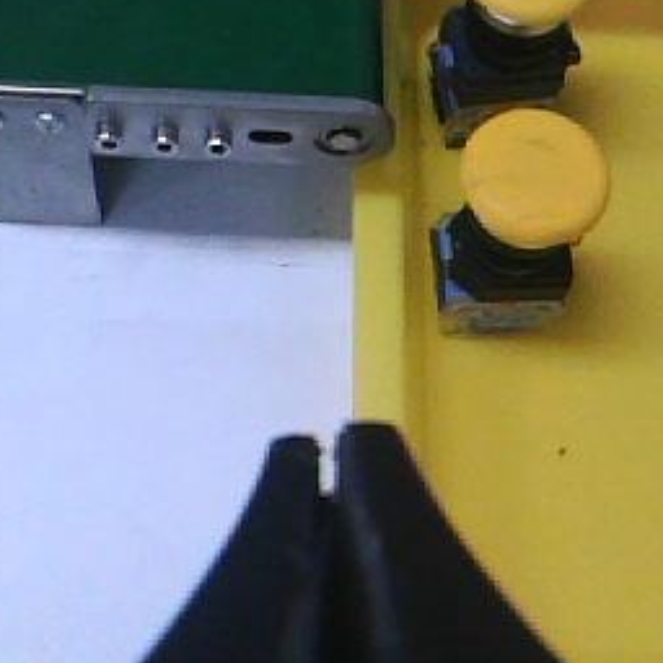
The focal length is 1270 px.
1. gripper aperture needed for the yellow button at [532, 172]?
1.4 in
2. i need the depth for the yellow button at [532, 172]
12.4 in
